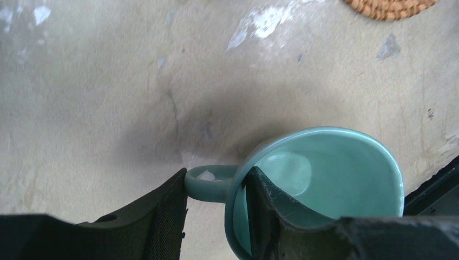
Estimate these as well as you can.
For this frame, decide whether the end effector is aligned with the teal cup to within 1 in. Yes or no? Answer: No
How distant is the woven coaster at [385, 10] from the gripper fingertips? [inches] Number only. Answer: 5.4
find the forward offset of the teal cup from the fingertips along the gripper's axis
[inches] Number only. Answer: 0.3
